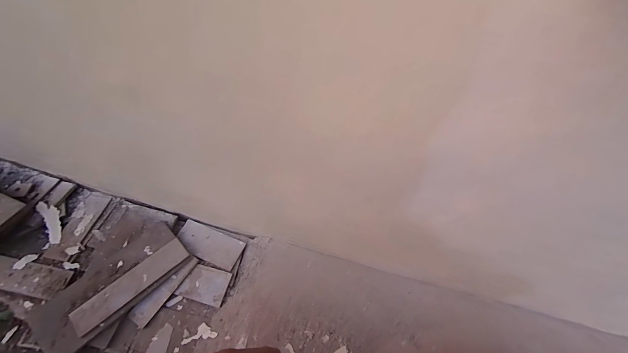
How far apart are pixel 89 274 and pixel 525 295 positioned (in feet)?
3.68

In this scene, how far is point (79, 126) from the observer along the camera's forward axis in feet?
2.33

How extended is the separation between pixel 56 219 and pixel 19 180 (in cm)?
23.9

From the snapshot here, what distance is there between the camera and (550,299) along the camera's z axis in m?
0.67

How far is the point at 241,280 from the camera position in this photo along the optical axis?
0.78 meters

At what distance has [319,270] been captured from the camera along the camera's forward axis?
781 millimetres

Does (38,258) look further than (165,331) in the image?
Yes

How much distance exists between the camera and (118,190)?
2.983 feet

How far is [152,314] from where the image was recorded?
73.4 cm

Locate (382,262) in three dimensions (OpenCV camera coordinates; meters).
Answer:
(0.188, 0.238, 0.790)

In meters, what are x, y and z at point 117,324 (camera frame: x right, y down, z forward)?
(-0.487, 0.367, 0.710)

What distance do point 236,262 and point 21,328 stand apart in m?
0.53

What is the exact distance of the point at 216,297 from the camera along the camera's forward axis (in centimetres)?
75.2

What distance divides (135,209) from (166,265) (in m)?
0.23

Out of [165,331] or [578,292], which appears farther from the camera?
[165,331]

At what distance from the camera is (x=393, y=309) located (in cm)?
74.7

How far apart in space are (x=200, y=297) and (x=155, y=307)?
10.9 centimetres

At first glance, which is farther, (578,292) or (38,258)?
(38,258)

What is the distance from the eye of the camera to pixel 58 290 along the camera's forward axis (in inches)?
29.62

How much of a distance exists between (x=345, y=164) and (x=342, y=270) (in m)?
0.34

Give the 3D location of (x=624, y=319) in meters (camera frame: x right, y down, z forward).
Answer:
(0.638, 0.294, 0.590)
